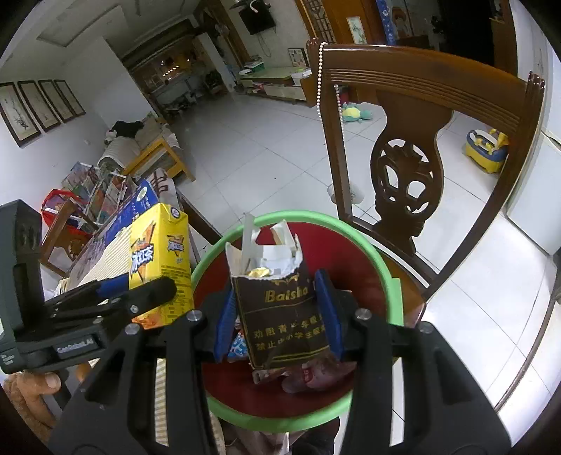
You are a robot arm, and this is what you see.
Q: Let me know the depth of the carved wooden chair at column 407, row 175. Measure in cm.
A: 34 cm
Q: Estimate how far from the lens the point at column 284, row 315 is. Measure in cm.
A: 10 cm
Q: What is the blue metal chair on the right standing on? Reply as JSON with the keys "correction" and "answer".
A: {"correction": "The chair on the right is brown and wooden, not blue metal.", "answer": "a white tiled floor"}
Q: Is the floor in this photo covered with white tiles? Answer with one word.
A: Yes
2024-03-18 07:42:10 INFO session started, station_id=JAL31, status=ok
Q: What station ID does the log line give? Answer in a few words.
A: JAL31
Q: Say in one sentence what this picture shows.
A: A black gripper is over a round green-rimmed container with a red inside that holds several packets, in a tiled room with a wooden chair and framed pictures on the wall.
